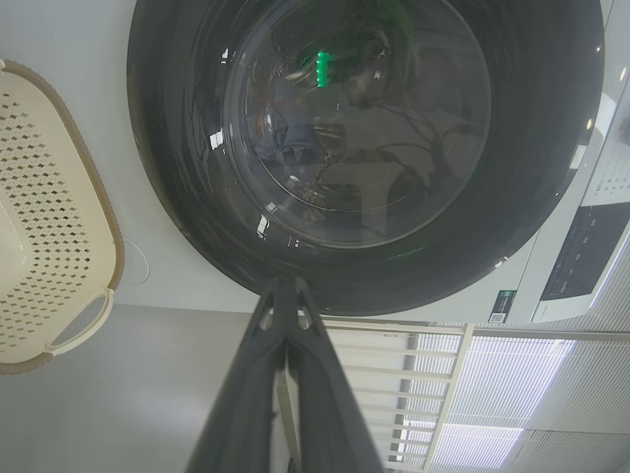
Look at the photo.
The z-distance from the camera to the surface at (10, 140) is 349 millimetres.
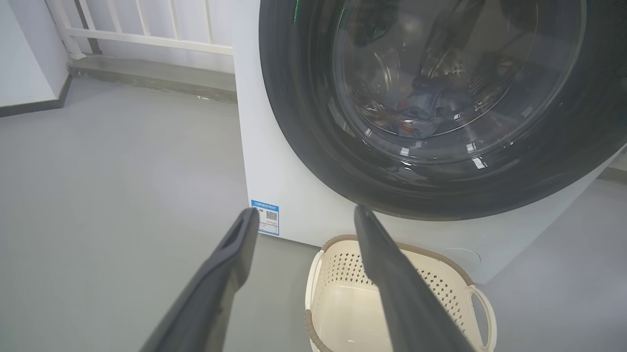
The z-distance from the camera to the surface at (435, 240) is 472 millimetres.
